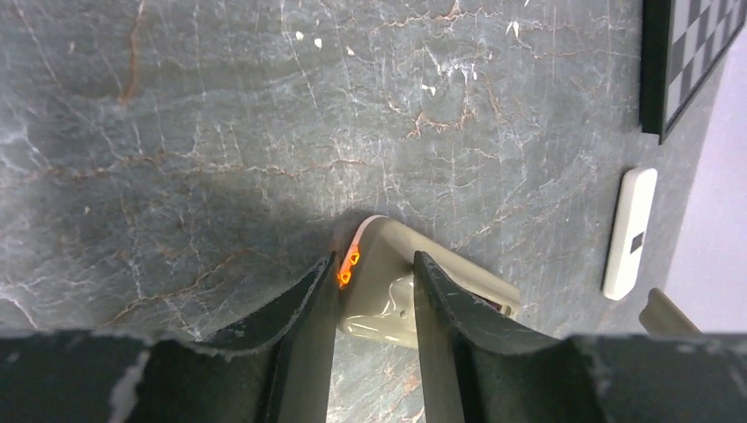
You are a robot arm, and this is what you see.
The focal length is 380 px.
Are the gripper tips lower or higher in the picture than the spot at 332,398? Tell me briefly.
In the picture, the gripper tips appear higher than the spot at 332,398.

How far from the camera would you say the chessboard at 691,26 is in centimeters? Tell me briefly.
The depth is 33.7 cm.

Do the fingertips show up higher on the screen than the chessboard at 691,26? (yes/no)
No.

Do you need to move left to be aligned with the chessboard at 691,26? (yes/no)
no

